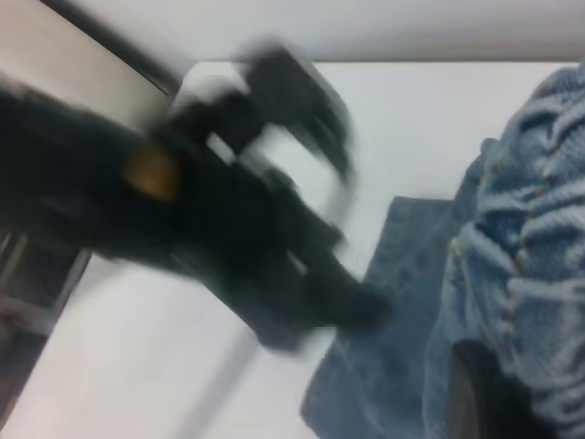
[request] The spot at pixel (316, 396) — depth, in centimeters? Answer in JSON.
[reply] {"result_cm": 43.8}
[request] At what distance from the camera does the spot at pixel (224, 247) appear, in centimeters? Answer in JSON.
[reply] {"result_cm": 25.1}
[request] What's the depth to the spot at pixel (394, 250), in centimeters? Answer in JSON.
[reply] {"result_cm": 43.6}
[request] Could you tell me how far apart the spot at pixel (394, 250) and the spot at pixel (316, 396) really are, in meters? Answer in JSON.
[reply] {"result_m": 0.121}
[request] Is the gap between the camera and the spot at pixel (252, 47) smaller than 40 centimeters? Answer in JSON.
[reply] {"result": false}
